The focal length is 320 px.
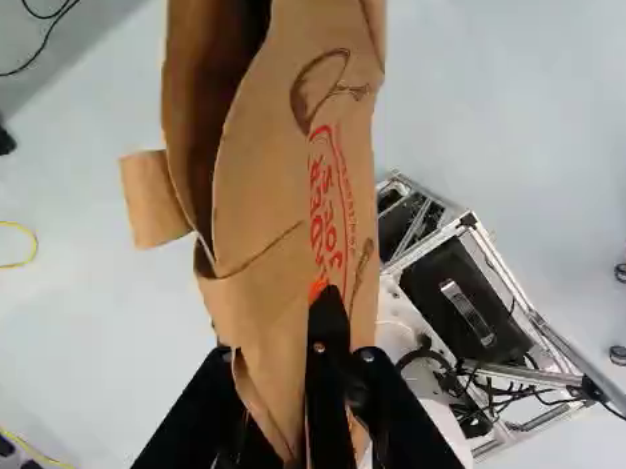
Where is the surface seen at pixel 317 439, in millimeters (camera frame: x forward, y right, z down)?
(98, 1, 61)

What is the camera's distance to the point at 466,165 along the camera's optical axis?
43.17 inches

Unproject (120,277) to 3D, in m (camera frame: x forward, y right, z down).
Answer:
(1.213, -0.755, 0.169)

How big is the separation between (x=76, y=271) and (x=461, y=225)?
135.1 centimetres

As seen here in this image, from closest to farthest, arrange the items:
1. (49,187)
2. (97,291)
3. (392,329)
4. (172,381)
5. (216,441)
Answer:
(216,441), (392,329), (49,187), (97,291), (172,381)

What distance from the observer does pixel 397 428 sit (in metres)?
0.103

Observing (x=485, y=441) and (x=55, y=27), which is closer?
(x=485, y=441)

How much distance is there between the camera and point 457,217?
0.573 m

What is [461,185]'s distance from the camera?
111.9cm

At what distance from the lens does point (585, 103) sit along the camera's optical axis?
1037 millimetres

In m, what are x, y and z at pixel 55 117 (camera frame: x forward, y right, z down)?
(1.002, -0.870, -0.393)

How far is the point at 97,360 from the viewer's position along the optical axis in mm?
1348

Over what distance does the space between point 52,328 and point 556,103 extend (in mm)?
2066

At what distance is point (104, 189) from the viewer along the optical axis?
1.091 m

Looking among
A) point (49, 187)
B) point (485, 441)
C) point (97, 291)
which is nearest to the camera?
point (485, 441)

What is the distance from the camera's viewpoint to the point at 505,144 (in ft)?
3.528

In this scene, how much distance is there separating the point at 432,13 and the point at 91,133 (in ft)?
3.806

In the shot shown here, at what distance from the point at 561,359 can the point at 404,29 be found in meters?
0.937

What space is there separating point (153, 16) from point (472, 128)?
1.066 m

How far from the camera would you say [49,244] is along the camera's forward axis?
1.158 meters

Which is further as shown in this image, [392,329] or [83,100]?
[83,100]

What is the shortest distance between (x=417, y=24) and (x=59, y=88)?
1.160m

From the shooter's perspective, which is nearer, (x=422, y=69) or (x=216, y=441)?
(x=216, y=441)
